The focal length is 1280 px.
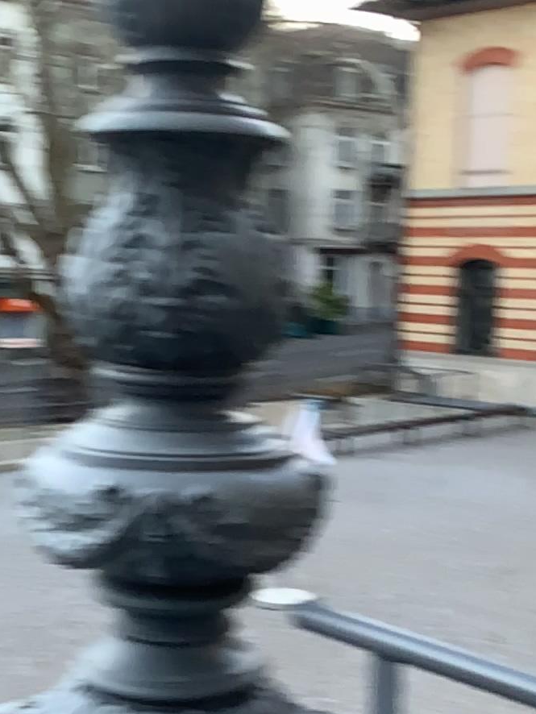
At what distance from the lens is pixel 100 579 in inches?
59.7

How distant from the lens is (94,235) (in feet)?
4.95

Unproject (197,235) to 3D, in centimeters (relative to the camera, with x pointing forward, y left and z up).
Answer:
(151, 8, 14)

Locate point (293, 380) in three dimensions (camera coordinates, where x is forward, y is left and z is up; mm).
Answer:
(1611, -32, -30)

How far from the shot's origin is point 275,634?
5.20 ft

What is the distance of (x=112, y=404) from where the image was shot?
1545 mm

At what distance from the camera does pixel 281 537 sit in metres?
1.49

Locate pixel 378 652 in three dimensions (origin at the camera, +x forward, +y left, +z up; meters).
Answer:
(1.38, -0.12, -0.33)

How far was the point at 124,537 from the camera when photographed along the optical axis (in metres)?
1.45

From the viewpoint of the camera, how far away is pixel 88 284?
1479 mm

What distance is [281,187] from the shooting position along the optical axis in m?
1.53

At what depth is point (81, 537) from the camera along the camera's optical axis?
4.78 feet
